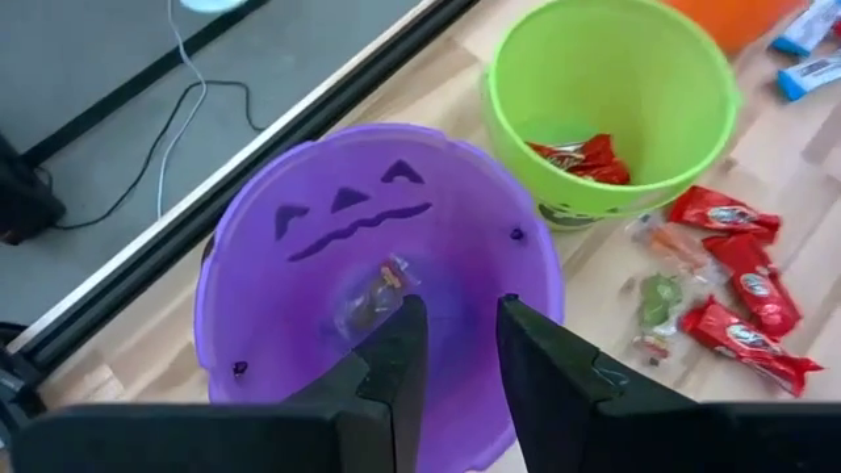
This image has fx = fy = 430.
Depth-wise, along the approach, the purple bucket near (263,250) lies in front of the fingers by 13.5 centimeters.
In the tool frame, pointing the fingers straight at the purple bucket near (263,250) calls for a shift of 10.5 centimeters left and 3.5 centimeters down.
